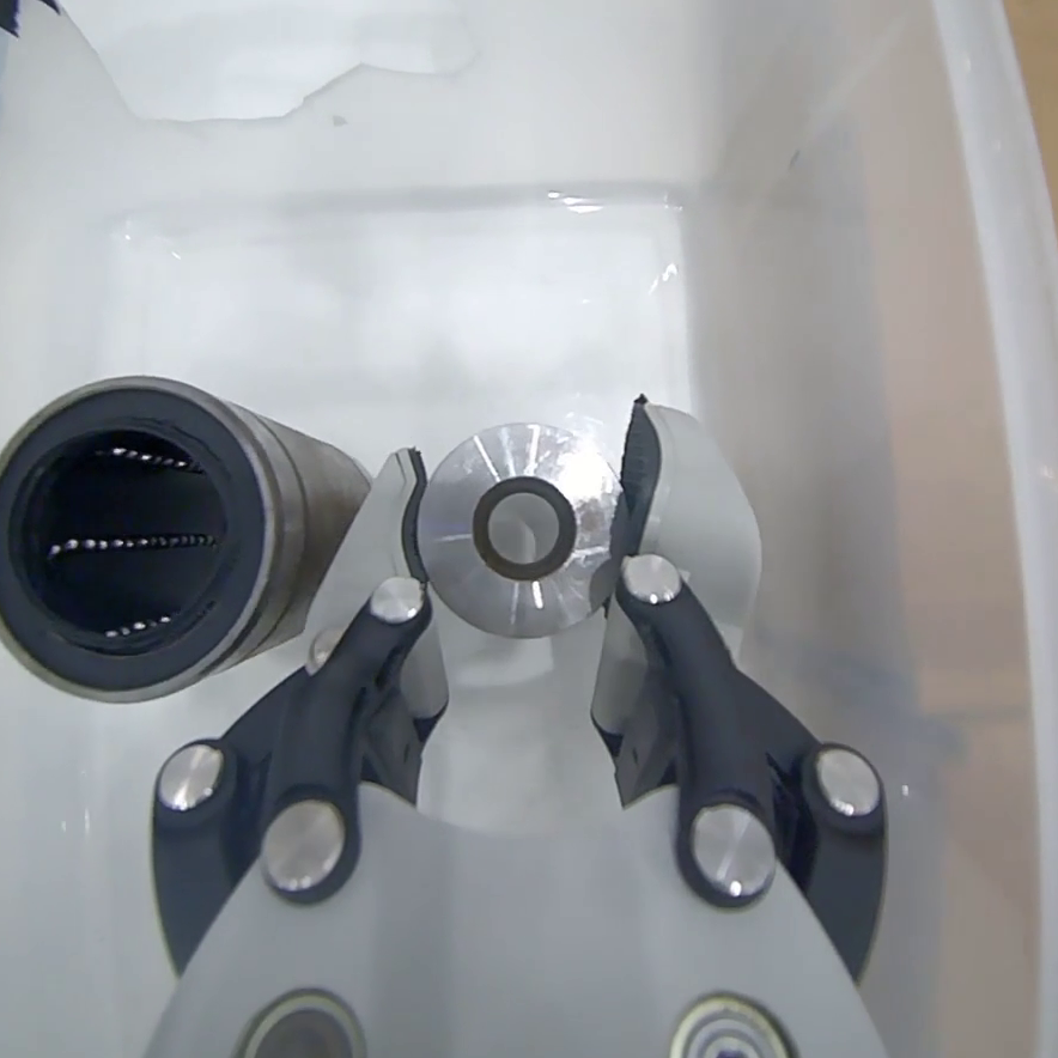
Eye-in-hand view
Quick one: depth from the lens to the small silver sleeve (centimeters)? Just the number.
10.8
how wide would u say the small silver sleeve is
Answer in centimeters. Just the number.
3.6
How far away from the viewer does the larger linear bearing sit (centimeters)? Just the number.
8.7
